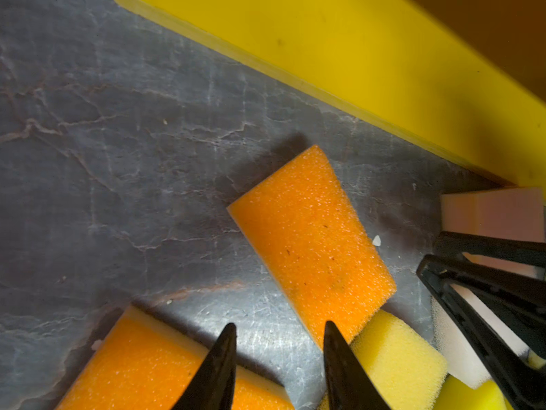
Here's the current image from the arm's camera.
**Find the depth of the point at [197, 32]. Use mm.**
134 millimeters.

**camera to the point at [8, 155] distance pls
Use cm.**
11.4 centimeters.

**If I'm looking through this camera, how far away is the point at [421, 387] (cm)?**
16.7 centimeters.

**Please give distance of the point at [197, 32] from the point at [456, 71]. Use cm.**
21.5 centimeters.

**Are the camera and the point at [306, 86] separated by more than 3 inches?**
Yes.

